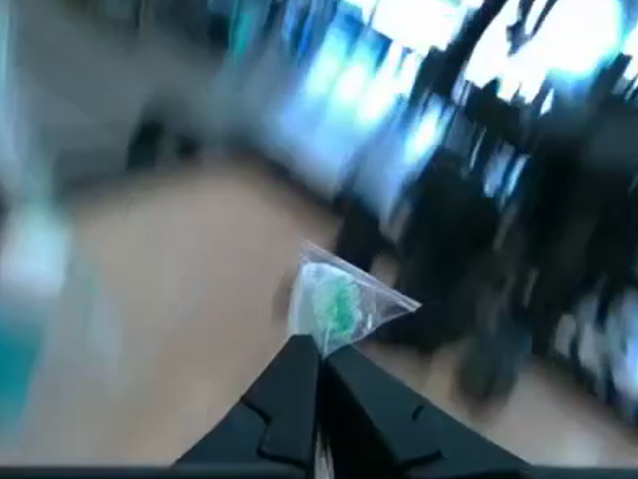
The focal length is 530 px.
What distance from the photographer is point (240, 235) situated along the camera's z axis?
472 millimetres

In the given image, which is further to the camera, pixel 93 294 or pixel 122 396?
pixel 93 294

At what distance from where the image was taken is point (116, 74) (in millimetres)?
3041

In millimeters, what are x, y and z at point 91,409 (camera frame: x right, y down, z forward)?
(-111, 83, 243)

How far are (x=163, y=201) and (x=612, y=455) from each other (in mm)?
451

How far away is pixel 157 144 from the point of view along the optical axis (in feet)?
1.710

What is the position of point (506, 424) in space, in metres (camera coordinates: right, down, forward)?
(0.149, 0.148, 0.432)

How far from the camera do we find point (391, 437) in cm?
6.5

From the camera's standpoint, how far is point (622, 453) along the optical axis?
0.491 meters

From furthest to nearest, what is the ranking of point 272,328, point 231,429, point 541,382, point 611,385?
point 611,385
point 541,382
point 272,328
point 231,429

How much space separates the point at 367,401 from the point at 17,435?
0.670 feet

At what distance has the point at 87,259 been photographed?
1.101ft

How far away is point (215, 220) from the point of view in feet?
1.555

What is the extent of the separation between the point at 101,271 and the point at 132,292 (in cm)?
2.5

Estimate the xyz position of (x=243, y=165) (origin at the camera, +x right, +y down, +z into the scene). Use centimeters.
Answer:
(-8.8, -8.4, 60.0)

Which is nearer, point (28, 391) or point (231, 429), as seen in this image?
point (231, 429)

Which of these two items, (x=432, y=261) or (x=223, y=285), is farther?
(x=223, y=285)

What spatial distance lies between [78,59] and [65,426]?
3235mm

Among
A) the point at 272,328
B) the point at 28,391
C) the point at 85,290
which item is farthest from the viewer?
the point at 272,328

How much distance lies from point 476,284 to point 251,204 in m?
0.263

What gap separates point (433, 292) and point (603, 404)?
1.058ft

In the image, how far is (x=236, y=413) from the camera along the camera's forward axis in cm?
7.0

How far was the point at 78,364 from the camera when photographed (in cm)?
26.2
